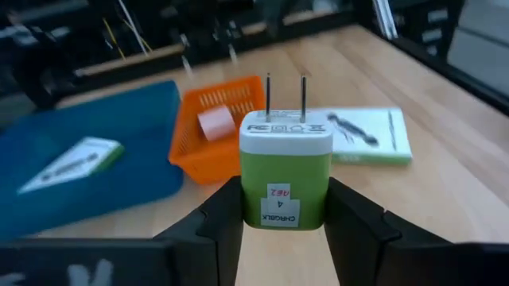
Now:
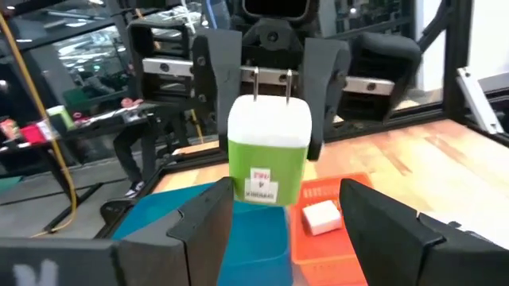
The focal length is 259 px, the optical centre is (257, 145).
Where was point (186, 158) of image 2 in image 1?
[87, 79]
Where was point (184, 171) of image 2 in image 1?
[84, 92]
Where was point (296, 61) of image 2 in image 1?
out of view
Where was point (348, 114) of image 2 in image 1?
moved
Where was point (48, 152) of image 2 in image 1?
out of view
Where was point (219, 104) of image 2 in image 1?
moved
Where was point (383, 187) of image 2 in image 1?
[283, 92]
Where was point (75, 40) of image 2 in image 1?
out of view
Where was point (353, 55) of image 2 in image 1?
moved
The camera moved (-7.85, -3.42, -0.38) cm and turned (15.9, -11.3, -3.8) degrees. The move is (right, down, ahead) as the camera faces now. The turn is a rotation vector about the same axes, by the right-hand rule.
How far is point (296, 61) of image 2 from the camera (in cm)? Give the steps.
Same point in image 1: out of view, so can't triangulate
Estimated depth ~ 18.2 cm
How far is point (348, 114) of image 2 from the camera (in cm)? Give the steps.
Same point in image 1: it moved, so can't triangulate
Estimated depth ~ 19.6 cm
